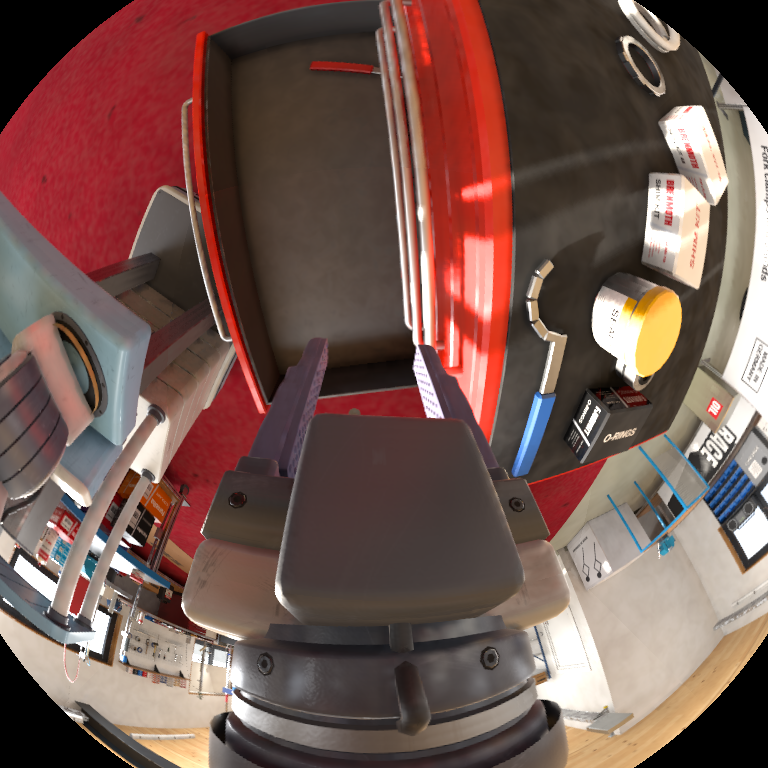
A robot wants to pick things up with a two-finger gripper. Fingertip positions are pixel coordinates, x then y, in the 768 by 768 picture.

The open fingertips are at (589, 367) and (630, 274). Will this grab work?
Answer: No

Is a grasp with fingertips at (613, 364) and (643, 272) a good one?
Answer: Yes

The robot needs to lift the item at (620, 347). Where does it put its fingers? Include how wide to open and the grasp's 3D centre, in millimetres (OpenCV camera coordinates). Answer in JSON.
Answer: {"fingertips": [[618, 364], [651, 277]], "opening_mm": 90, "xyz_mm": [229, -56, 172]}

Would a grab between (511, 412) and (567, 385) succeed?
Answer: Yes

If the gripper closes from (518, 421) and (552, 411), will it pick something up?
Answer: Yes

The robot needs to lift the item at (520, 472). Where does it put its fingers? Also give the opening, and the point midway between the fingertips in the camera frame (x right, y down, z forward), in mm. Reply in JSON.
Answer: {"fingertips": [[524, 392], [560, 382]], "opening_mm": 43, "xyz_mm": [152, 3, 233]}

